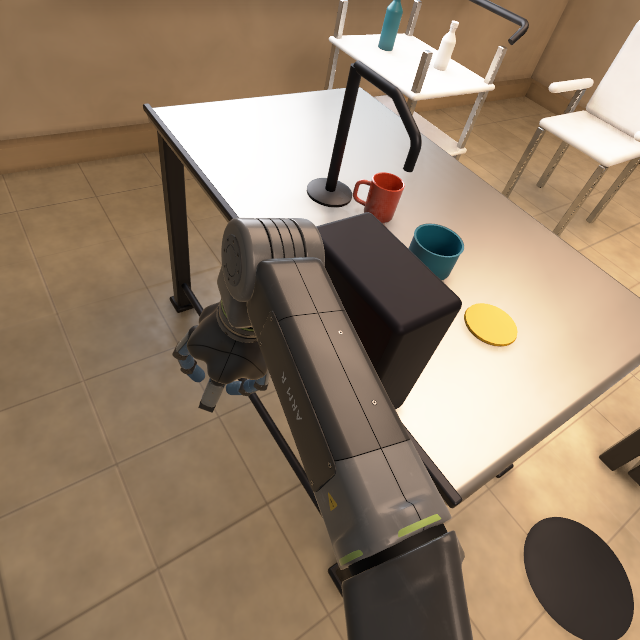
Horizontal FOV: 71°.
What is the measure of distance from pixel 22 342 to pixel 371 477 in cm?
178.3

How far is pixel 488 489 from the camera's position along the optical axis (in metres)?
1.59

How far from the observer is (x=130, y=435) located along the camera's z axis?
58.92 inches

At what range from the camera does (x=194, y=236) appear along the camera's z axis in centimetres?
219.0

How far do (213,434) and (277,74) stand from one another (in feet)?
7.49

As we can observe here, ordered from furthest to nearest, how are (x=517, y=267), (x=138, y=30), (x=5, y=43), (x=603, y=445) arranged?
(x=138, y=30) > (x=5, y=43) > (x=603, y=445) > (x=517, y=267)

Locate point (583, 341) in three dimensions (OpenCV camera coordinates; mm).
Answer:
(565, 46, 964)

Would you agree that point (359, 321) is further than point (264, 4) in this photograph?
No

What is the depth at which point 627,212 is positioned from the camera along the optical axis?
10.229 feet

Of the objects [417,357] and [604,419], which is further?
[604,419]

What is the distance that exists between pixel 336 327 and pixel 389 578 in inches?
6.46

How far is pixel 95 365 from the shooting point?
1.64 meters

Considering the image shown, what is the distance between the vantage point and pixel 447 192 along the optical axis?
1270 millimetres

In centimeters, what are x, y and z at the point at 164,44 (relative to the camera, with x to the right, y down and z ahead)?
(-80.1, -141.9, 231.4)

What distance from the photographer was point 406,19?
3029 millimetres

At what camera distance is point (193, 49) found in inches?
94.87

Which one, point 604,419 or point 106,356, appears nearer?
point 106,356

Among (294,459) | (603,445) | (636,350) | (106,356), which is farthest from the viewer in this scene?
(603,445)

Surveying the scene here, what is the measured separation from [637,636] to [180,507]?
1.44 meters

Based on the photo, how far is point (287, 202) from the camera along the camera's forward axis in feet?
3.63

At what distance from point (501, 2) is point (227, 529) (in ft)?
13.15

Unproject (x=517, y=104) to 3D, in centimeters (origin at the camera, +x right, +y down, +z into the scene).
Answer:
(180.6, -197.1, 410.8)

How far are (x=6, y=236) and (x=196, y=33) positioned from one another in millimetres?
1407
